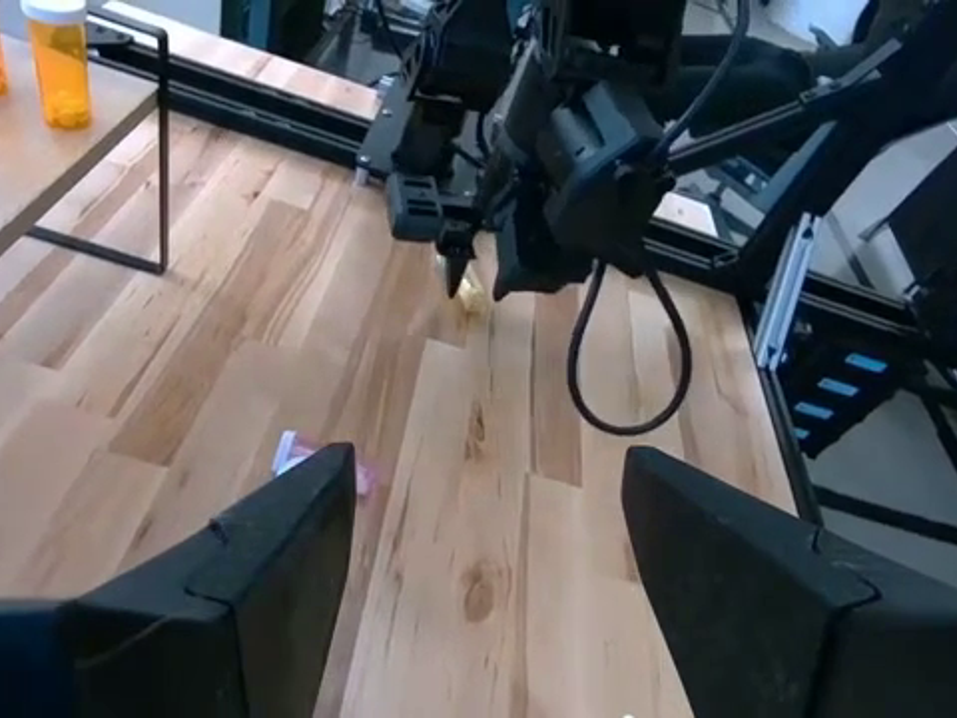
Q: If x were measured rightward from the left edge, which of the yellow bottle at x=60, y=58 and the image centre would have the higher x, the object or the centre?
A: the centre
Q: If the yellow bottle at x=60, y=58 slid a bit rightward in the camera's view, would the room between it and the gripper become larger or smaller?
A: smaller
